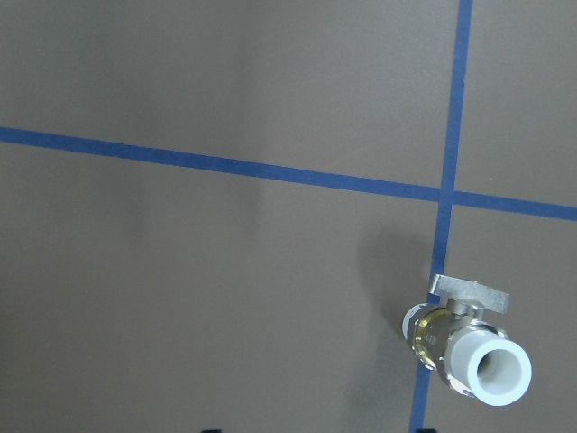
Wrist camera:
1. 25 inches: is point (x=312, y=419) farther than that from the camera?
No.
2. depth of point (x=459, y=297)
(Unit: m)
Depth: 0.245 meters.
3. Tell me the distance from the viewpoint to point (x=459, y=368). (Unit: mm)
Roughly 212 millimeters.
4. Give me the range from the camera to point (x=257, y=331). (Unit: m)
Approximately 0.291 meters.
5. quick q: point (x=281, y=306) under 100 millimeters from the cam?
No.
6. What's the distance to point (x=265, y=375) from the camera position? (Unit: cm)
About 29.1 centimeters from the camera.
